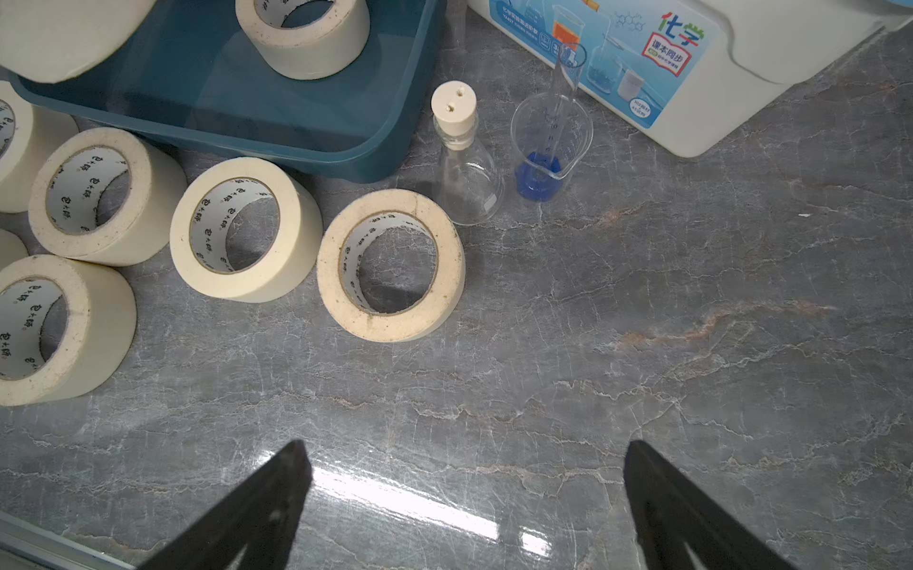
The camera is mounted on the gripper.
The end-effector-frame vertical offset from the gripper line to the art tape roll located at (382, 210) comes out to 15 mm up.
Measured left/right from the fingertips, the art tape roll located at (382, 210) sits 70 mm to the left.
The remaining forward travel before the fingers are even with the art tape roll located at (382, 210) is 196 mm.
